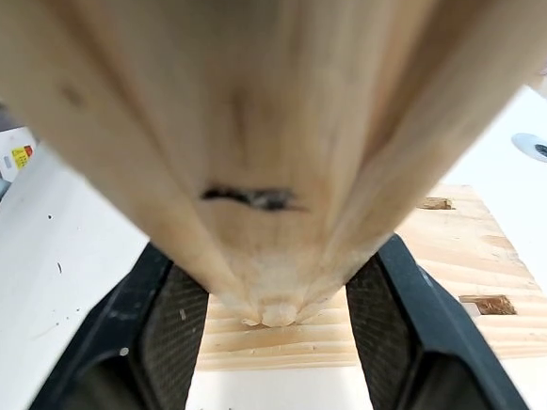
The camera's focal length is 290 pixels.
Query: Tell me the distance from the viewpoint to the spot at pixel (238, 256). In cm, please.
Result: 5.9
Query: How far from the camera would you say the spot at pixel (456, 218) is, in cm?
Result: 19.5
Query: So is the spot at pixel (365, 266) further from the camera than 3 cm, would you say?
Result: Yes
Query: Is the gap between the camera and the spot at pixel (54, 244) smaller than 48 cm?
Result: Yes
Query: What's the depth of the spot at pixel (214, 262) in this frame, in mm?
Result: 62
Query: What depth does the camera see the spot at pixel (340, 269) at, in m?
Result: 0.067
